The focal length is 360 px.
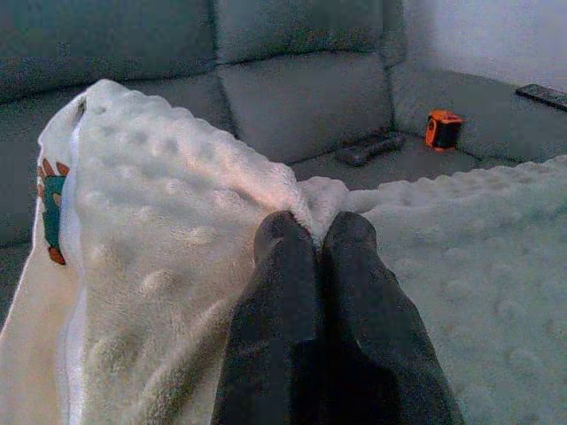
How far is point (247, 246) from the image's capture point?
10.3 centimetres

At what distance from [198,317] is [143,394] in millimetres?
19

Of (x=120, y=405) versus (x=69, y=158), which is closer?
(x=120, y=405)

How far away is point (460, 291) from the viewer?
105 millimetres

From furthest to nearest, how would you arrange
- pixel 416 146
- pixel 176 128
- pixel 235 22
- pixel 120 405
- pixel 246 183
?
pixel 416 146, pixel 235 22, pixel 176 128, pixel 246 183, pixel 120 405

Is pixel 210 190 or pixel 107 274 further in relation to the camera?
pixel 210 190

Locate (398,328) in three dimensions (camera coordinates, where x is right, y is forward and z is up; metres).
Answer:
(0.019, 0.060, -0.020)

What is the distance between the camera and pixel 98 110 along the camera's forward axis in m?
0.17

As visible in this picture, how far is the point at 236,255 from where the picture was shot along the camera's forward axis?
101 mm

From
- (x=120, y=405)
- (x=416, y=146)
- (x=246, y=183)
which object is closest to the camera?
(x=120, y=405)

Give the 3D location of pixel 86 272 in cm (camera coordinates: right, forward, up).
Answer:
(-5.5, 9.8, -1.6)

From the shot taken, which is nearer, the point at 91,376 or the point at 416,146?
the point at 91,376

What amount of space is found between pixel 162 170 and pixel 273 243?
0.07 metres

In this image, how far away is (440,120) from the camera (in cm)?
96.7

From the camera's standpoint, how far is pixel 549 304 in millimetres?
109

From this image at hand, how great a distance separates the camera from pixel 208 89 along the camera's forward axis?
0.85 meters

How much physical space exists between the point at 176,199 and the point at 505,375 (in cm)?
10.4

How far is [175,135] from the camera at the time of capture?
0.15 meters

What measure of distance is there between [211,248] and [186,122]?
72mm

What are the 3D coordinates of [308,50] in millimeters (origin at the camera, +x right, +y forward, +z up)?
(57, 948, 429)

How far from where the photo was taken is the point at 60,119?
0.17m

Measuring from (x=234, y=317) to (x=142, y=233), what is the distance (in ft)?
0.18

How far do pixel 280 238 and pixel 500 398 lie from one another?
2.47 inches
